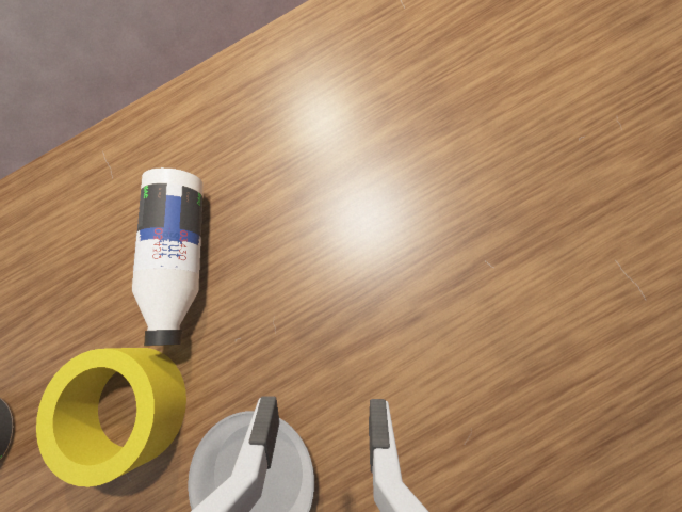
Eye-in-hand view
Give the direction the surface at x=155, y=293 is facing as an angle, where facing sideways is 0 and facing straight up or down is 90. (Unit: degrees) 62
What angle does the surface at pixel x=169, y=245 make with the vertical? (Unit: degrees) 56
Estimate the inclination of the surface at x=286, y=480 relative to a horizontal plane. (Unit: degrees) 0
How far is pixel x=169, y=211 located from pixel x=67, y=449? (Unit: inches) 8.5
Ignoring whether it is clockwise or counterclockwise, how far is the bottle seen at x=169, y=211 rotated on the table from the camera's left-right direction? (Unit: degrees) 87
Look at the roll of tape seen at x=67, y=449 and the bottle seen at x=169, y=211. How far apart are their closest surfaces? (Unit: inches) 0.3
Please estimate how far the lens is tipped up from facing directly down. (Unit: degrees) 15
